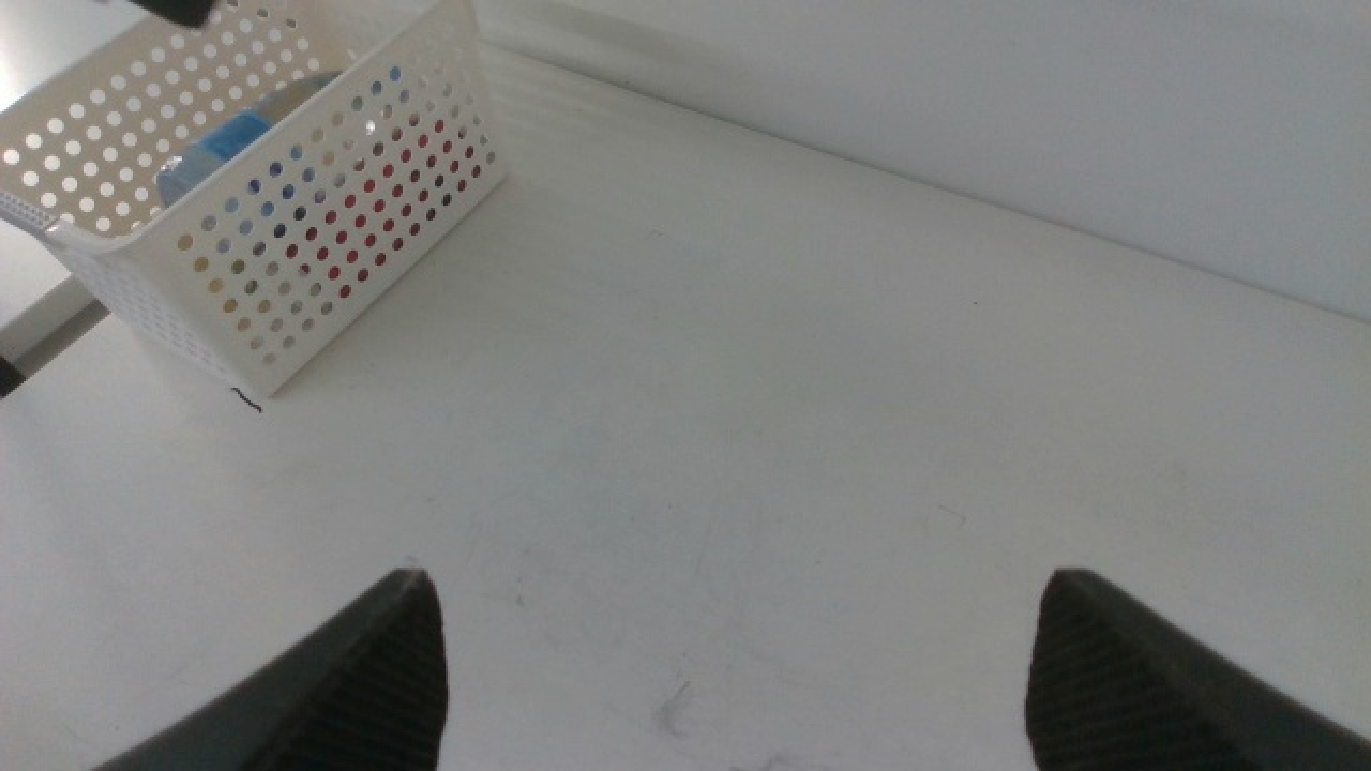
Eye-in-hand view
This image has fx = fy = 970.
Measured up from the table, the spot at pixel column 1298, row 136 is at 9.6 cm.
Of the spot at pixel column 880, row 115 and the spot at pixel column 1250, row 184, the spot at pixel column 880, row 115 is lower.
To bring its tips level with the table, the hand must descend 30.5 cm.
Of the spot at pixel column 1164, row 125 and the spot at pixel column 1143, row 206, the spot at pixel column 1164, row 125 is higher.
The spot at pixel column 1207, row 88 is 11.1 cm above the table.
